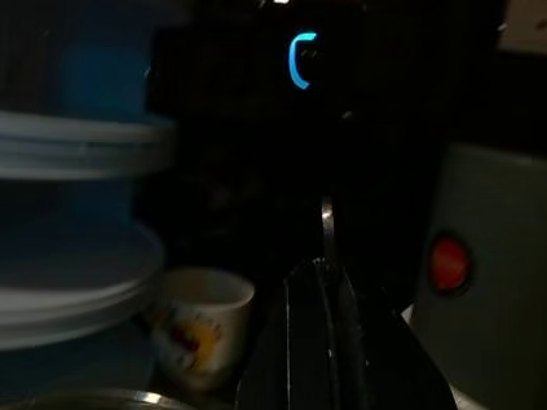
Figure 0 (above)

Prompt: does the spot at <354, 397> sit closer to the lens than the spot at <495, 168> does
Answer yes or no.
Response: Yes.

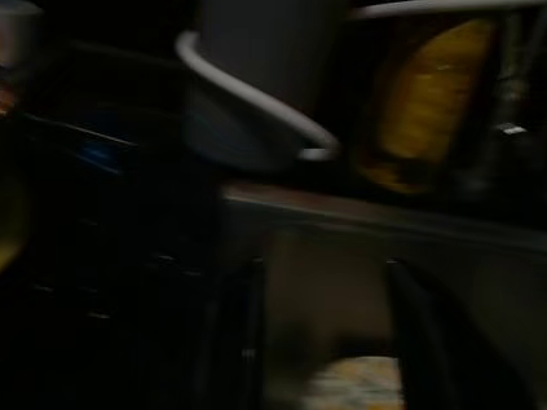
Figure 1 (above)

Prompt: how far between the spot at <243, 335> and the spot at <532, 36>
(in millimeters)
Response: 457 mm.

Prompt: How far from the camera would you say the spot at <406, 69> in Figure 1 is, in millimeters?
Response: 442 mm.

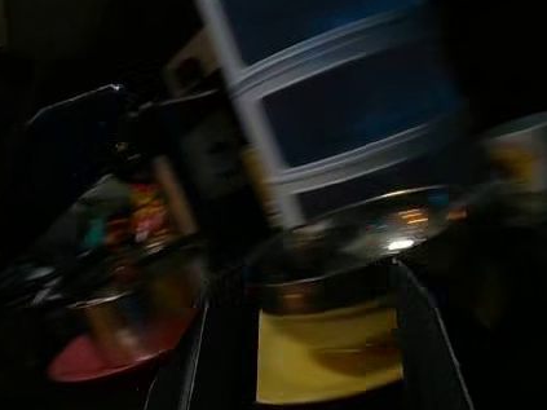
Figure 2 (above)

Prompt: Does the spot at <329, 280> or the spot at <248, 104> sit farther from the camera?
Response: The spot at <248, 104>.

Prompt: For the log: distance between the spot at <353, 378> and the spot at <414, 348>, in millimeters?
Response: 187 mm.

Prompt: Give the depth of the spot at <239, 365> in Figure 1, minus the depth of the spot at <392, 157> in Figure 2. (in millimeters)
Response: -377 mm.

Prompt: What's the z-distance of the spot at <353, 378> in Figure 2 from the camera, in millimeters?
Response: 266 mm.

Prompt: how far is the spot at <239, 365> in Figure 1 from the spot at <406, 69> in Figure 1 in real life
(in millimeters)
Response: 409 mm.

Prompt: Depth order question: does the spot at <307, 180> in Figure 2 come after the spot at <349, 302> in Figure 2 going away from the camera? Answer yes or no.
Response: Yes.

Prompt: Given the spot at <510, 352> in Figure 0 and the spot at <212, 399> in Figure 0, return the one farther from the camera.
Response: The spot at <212, 399> in Figure 0.

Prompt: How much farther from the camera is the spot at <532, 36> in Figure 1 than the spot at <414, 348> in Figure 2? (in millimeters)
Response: 350 mm.

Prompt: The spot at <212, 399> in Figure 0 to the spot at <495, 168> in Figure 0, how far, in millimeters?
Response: 283 mm.

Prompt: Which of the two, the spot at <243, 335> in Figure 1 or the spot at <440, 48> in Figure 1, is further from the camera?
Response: The spot at <440, 48> in Figure 1.

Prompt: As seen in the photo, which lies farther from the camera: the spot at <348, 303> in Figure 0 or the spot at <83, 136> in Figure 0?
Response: The spot at <83, 136> in Figure 0.

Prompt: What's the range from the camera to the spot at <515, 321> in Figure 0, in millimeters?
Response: 323 mm.

